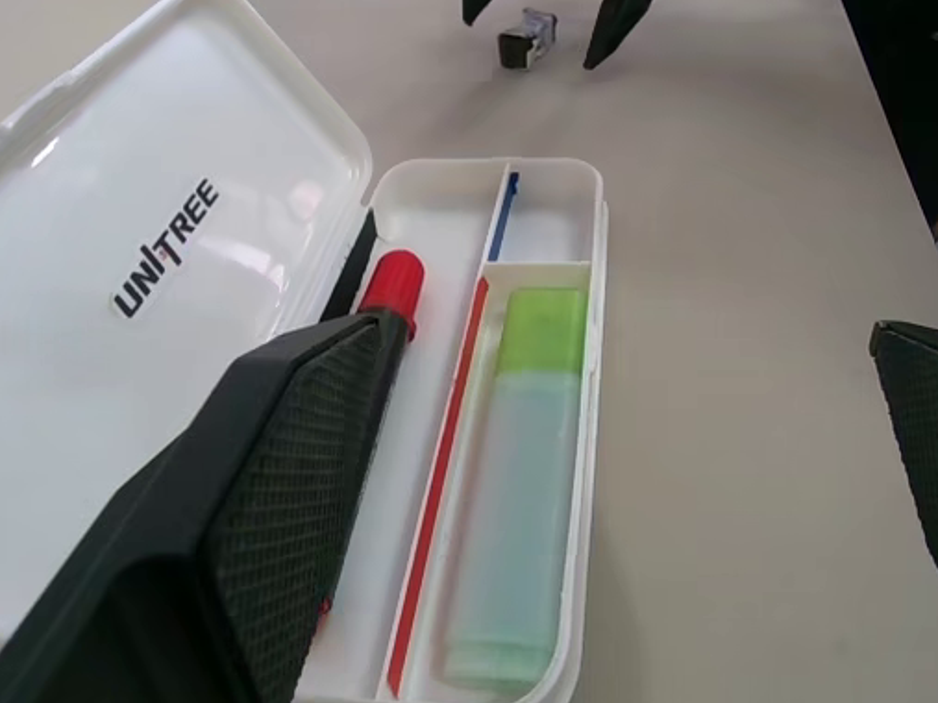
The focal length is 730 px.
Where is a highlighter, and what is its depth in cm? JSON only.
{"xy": [522, 476], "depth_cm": 20.1}
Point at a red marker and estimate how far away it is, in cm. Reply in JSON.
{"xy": [383, 298], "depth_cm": 24.5}
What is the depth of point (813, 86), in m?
0.351
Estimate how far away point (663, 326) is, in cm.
24.2
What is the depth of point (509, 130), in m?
0.330
